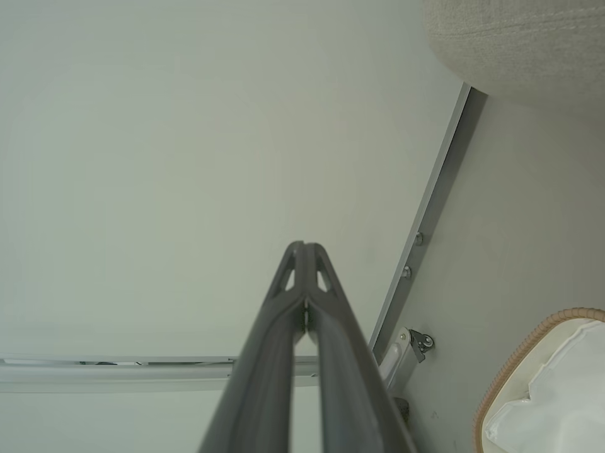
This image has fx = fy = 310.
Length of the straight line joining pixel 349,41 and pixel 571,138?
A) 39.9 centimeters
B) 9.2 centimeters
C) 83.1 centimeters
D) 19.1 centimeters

A)

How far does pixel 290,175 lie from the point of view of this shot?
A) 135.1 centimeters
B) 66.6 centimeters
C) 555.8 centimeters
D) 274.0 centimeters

B)

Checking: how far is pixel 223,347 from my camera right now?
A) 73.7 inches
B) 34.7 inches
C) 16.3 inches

B)

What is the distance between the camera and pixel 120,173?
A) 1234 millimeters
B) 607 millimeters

B)

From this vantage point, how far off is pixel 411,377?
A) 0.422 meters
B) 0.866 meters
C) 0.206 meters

B)

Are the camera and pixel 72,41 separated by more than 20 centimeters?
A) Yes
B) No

A)

